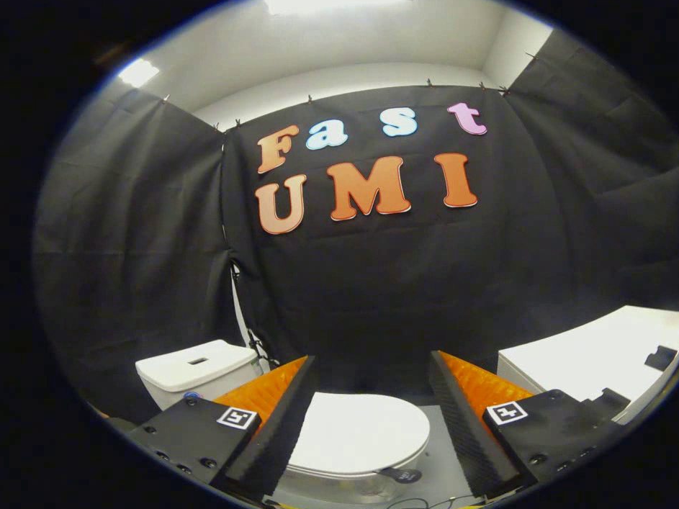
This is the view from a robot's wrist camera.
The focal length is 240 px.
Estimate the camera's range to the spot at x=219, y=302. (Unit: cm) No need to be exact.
134
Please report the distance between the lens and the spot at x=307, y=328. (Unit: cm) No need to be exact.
136
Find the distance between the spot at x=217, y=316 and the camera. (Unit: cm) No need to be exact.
128
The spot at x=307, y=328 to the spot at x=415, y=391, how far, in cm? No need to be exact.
80
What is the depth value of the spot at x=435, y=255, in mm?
1075
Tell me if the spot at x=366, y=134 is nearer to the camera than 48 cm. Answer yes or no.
No
